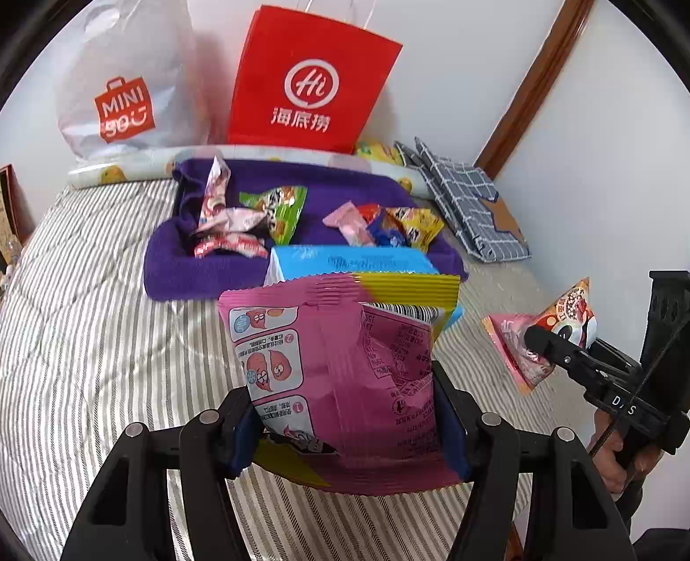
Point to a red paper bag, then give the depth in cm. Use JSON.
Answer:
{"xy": [310, 82], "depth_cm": 33.5}

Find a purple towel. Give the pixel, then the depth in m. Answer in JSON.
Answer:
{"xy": [204, 268], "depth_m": 0.196}

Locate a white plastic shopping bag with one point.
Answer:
(124, 90)

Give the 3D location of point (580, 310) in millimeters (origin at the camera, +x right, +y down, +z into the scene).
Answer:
(167, 19, 138)

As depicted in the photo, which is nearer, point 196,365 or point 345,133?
point 196,365

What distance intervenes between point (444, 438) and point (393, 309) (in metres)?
0.048

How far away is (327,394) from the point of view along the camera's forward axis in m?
0.078

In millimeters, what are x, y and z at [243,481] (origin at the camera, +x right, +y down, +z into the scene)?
(-66, 126, 129)

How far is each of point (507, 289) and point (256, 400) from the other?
45.3cm

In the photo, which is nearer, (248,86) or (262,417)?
(262,417)

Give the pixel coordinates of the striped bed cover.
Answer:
(80, 347)

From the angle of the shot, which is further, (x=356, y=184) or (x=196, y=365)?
(x=356, y=184)

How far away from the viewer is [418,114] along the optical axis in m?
0.541

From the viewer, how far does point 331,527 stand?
12.3 centimetres

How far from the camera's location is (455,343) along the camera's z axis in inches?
10.96

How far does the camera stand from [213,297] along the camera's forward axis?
0.215m

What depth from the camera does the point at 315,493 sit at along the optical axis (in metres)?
0.139

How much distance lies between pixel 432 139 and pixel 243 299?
27.17 inches

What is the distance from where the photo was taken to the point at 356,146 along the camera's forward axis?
0.486 m

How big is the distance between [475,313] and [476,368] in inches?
3.52

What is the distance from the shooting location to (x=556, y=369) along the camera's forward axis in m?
0.316
